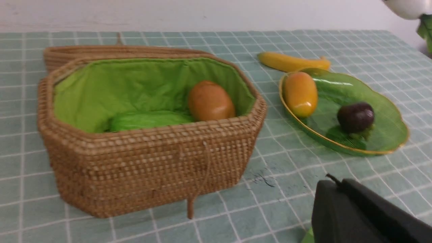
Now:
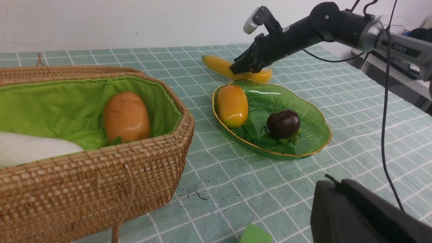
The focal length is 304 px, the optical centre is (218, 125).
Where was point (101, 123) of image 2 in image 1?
[176, 102]
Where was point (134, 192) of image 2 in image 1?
[209, 169]
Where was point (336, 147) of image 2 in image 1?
[412, 148]
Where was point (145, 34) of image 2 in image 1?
[214, 19]
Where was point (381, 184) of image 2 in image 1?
out of view
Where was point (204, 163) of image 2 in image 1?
[269, 150]
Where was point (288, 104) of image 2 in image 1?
[360, 97]
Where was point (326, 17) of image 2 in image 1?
moved
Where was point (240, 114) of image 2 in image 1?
[309, 104]
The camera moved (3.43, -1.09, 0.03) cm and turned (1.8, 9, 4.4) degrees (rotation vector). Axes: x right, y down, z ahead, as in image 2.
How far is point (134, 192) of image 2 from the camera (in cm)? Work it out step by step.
Same point in image 1: (209, 169)
Lens distortion: small
Corrected for the turn = (209, 169) rotated by (-1.8, -9, -4.4) degrees = (164, 182)
Disparity in x = 164 - 134 = 30 px
Pixels from centre = 164 - 218 = -54 px
Depth = (focal length * move right - pixels from centre * move ahead) / disparity = (304 * 3.43 - (-54) * 0.03) / 30 = (1042.72 - (-1.62)) / 30 = 1044.34 / 30 = 34.8 cm
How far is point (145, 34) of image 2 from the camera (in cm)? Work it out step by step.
Same point in image 1: (214, 19)
Lens distortion: small
Corrected for the turn = (214, 19) rotated by (-1.8, -9, -4.4) degrees = (158, 30)
Disparity in x = 158 - 145 = 13 px
Pixels from centre = 158 - 218 = -60 px
Depth = (focal length * move right - pixels from centre * move ahead) / disparity = (304 * 3.43 - (-60) * 0.03) / 13 = (1042.72 - (-1.8)) / 13 = 1044.52 / 13 = 80.3 cm
